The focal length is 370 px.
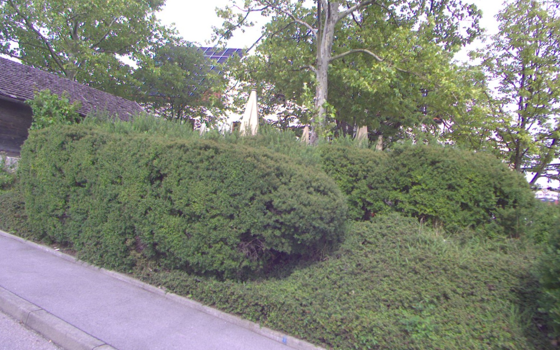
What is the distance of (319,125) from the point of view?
29.9ft

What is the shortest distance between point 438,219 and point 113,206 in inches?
162

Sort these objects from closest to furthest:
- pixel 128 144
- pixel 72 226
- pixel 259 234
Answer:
pixel 259 234 → pixel 128 144 → pixel 72 226

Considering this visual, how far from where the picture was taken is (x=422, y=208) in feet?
15.1

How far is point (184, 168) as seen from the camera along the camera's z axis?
13.3 ft

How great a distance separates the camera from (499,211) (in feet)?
14.8

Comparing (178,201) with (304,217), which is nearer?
(304,217)

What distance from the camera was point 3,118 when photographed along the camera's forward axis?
8.78 m

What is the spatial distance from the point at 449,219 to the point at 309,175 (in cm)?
193

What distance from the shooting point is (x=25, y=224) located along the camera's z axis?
5.98 meters

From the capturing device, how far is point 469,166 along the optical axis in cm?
429

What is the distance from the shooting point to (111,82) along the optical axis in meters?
17.4

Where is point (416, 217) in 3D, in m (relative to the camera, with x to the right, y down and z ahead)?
(1.88, 0.56, 4.91)

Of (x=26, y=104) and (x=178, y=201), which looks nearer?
(x=178, y=201)

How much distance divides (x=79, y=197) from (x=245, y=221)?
9.36 ft

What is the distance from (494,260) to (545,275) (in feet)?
1.91

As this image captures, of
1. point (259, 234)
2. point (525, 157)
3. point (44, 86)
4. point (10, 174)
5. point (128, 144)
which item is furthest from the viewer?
point (525, 157)

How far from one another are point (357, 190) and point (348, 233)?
4.28ft

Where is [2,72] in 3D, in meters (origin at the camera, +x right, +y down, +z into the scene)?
(-6.87, -2.44, 9.59)

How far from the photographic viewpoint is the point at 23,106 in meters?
9.09

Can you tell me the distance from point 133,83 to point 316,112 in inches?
455

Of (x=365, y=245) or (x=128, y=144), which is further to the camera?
(x=128, y=144)

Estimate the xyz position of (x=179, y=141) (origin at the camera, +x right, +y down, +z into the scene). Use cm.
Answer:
(-119, -39, 446)
